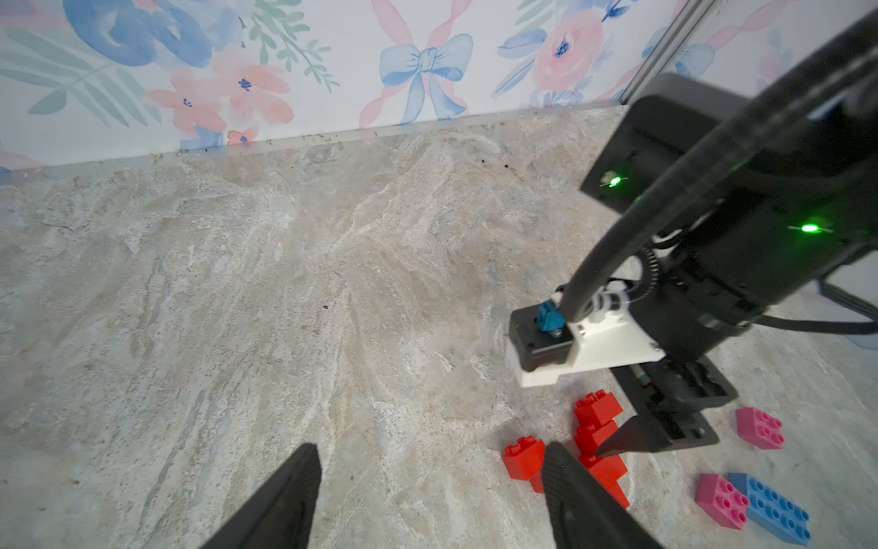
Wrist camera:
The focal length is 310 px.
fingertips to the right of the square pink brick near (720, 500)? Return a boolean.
false

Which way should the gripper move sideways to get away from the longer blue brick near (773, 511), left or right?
left

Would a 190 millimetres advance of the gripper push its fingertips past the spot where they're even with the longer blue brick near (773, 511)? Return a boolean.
true

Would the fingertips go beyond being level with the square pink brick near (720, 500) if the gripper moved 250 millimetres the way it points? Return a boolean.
true

